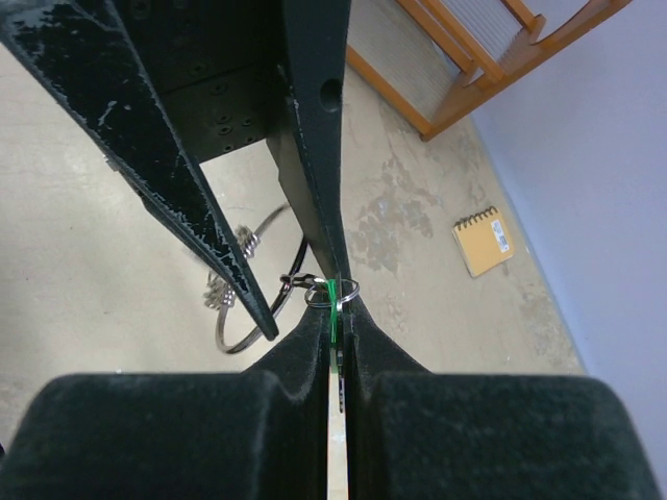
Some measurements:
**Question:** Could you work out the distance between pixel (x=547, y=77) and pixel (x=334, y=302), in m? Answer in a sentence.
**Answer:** The actual distance between pixel (x=547, y=77) and pixel (x=334, y=302) is close to 0.624 meters.

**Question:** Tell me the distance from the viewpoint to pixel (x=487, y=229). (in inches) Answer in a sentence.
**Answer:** Measured from the camera, pixel (x=487, y=229) is 24.8 inches away.

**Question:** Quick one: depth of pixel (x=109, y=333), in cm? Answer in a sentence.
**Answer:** Looking through the camera, pixel (x=109, y=333) is about 38.6 centimeters away.

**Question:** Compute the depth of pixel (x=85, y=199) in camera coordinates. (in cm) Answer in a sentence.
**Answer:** The distance between the lens and pixel (x=85, y=199) is 40.0 centimeters.

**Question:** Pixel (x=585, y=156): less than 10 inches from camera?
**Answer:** nope

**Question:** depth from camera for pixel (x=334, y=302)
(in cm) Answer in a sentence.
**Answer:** From the lens, pixel (x=334, y=302) is about 12.7 centimeters away.

